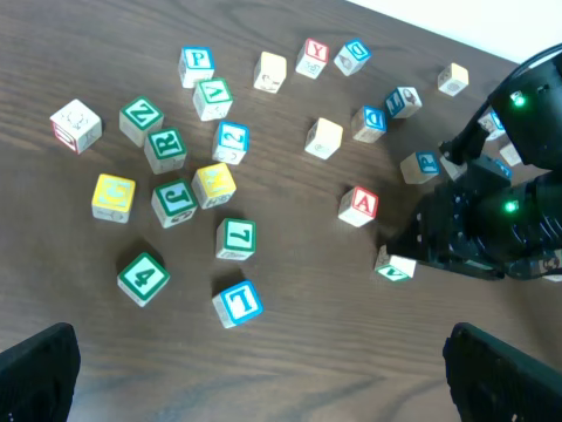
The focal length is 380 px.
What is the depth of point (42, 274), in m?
0.31
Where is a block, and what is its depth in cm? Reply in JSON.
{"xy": [75, 122], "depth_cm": 33.4}
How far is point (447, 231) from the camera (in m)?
0.31
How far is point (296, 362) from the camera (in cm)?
35.4
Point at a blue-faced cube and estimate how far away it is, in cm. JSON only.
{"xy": [354, 54], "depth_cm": 49.3}
